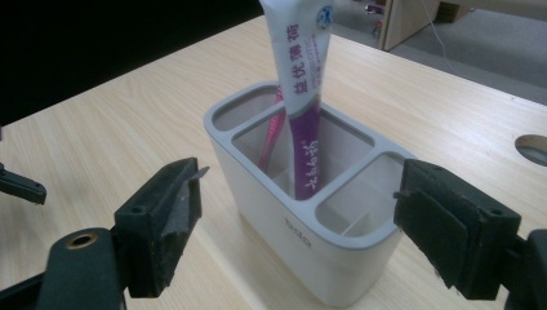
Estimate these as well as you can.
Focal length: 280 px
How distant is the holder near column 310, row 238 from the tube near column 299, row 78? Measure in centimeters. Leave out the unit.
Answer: 8.7
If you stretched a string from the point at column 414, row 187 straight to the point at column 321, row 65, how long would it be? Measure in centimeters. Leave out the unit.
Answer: 9.9
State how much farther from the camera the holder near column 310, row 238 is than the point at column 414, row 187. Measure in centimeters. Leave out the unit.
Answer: 5.5
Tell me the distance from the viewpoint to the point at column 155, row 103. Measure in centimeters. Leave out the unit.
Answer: 42.3
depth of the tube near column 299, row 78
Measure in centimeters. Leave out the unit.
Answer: 15.7
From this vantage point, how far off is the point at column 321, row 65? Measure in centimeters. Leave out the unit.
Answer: 16.4
